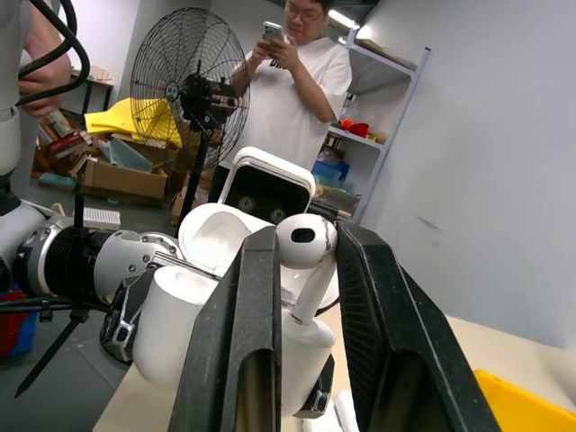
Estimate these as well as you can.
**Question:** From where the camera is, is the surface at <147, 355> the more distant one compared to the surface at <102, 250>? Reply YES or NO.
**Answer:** NO

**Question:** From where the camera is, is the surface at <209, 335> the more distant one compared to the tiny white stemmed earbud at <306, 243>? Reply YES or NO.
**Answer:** NO

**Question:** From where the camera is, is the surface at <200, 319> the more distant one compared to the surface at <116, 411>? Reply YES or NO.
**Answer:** NO

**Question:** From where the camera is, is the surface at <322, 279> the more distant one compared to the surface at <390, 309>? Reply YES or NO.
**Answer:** YES

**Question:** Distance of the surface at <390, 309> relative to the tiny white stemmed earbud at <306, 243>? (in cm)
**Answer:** approx. 3.7 cm

